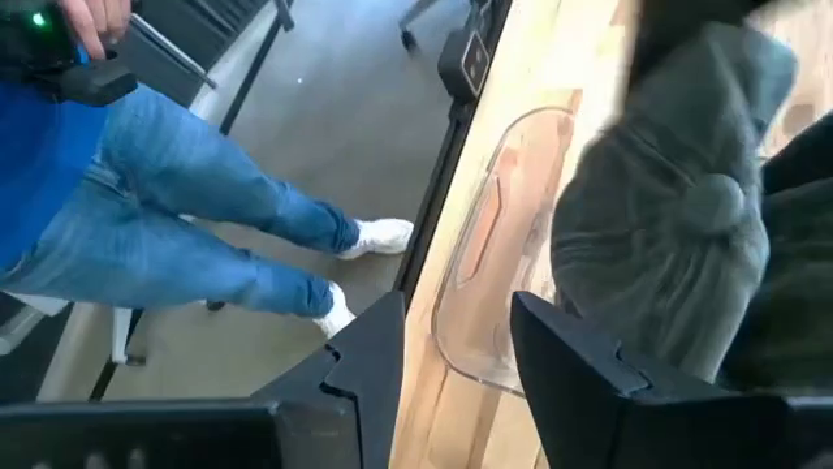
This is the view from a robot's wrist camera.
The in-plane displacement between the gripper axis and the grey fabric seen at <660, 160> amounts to 83 mm right and 25 mm up.
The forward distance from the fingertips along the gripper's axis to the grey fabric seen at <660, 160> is 68 mm.
